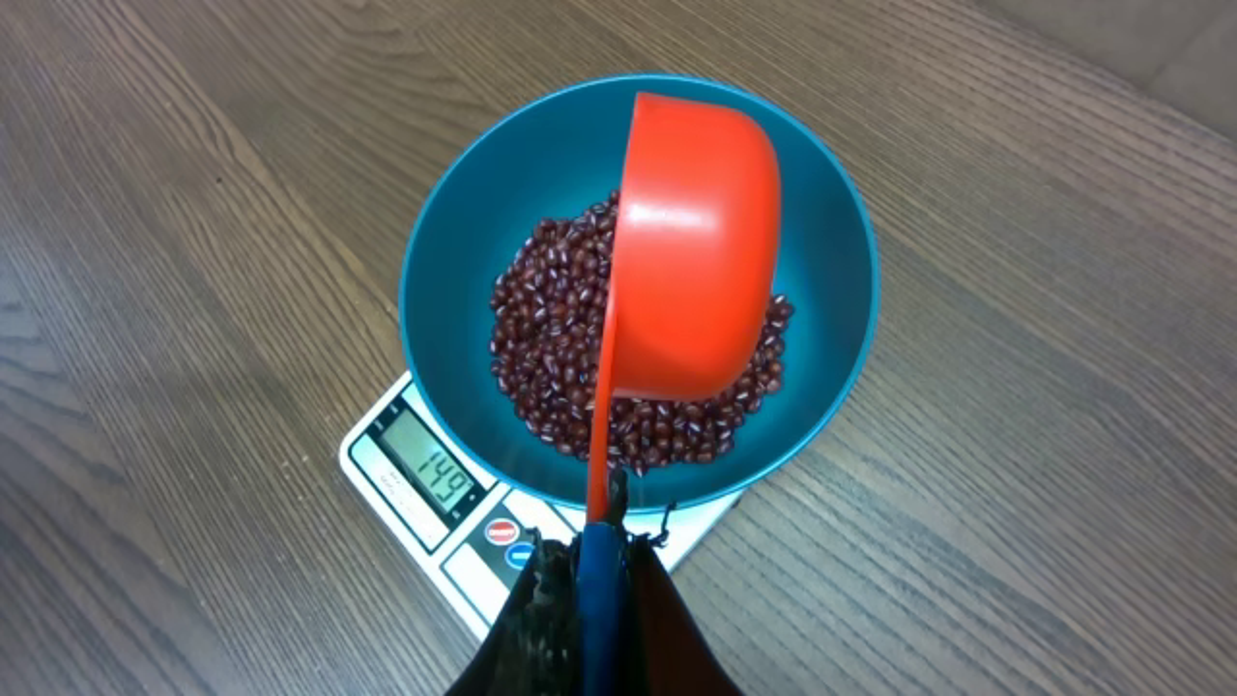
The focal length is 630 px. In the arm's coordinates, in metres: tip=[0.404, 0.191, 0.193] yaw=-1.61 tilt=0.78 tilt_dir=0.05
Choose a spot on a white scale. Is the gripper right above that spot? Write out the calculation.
White scale: at (460, 521)
Where the gripper would land: (651, 572)
Gap right in the image ≈ -0.085 m
Gap up in the image ≈ 0.021 m
Image right, in the arm's axes = (cos(yaw), sin(yaw)) = (cos(-1.61), sin(-1.61)) = (-0.039, -0.999)
Image up, in the arm's axes = (-sin(yaw), cos(yaw)) = (0.999, -0.039)
Move = gap right × image right + gap up × image up = -0.085 × (-0.039, -0.999) + 0.021 × (0.999, -0.039) = (0.024, 0.084) m
New position = tip + move = (0.404, 0.191) + (0.024, 0.084) = (0.428, 0.275) m
Distance to move = √(0.024² + 0.084²) = 0.087 m
Lined up (within 0.02 m)? 0.087 ≥ 0.02, so no
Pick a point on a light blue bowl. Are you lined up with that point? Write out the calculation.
Light blue bowl: at (538, 167)
Where the gripper would land: (651, 572)
Gap right in the image ≈ -0.044 m
Gap up in the image ≈ 0.163 m
Image right, in the arm's axes = (cos(yaw), sin(yaw)) = (cos(-1.61), sin(-1.61)) = (-0.039, -0.999)
Image up, in the arm's axes = (-sin(yaw), cos(yaw)) = (0.999, -0.039)
Move = gap right × image right + gap up × image up = -0.044 × (-0.039, -0.999) + 0.163 × (0.999, -0.039) = (0.165, 0.038) m
New position = tip + move = (0.404, 0.191) + (0.165, 0.038) = (0.569, 0.229) m
Distance to move = √(0.165² + 0.038²) = 0.169 m
Lined up (within 0.02 m)? 0.169 ≥ 0.02, so no
